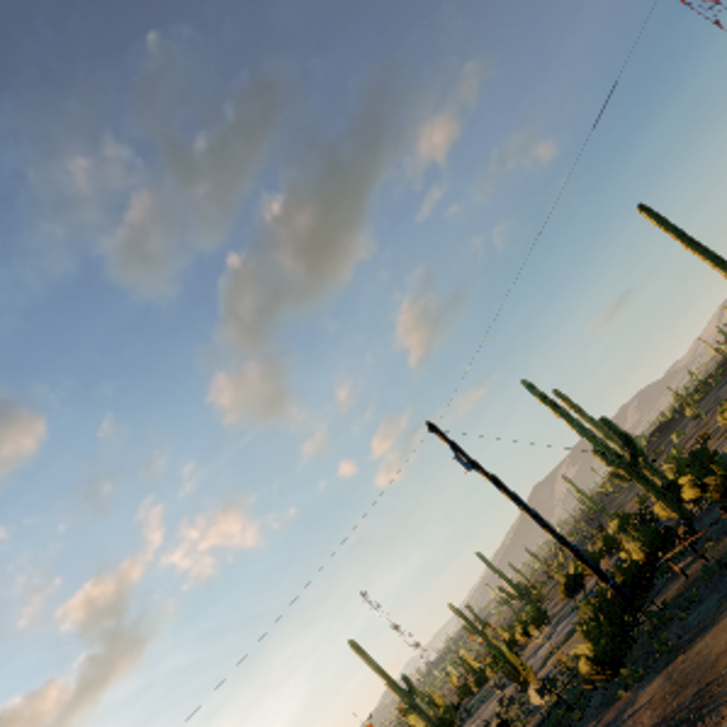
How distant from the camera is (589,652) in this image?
19861mm

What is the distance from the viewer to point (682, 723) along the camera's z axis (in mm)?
12335

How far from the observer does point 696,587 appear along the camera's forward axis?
65.4 ft

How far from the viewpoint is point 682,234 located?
1082 inches

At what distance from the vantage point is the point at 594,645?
19.9 meters

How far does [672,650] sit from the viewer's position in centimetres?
1663

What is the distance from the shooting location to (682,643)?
1661 centimetres

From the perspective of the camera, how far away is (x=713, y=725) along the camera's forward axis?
10906 millimetres

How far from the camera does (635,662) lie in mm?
19284
